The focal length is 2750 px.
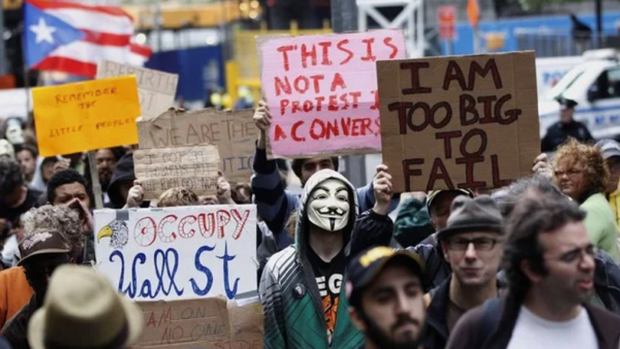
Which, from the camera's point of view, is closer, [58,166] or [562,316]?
[562,316]

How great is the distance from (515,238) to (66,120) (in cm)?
1185

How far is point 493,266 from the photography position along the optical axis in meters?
9.47

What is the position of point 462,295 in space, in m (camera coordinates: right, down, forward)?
(0.53, 0.42, 9.58)

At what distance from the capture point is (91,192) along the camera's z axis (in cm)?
1889

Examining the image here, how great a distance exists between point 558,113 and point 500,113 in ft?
96.4

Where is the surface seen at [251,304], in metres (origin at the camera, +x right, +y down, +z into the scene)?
(-0.27, 0.59, 12.53)

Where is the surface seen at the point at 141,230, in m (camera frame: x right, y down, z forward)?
(-0.82, 0.27, 13.32)

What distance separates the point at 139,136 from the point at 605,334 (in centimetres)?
992

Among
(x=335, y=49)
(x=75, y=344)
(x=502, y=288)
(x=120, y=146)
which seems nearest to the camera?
(x=75, y=344)

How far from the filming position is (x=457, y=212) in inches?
378

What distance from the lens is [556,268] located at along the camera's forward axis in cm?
822

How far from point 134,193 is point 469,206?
6.01 metres

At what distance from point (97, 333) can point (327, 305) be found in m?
4.48

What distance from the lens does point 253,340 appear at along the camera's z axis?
12.3 meters

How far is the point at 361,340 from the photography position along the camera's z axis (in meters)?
11.7

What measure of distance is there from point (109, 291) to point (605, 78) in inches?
1461

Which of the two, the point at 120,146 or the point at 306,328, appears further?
the point at 120,146

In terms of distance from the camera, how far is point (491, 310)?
8.50m

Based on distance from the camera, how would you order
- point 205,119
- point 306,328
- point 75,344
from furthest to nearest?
point 205,119, point 306,328, point 75,344

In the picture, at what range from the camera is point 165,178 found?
52.6ft

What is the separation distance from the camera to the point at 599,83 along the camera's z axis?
44099mm

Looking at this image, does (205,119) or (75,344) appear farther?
(205,119)
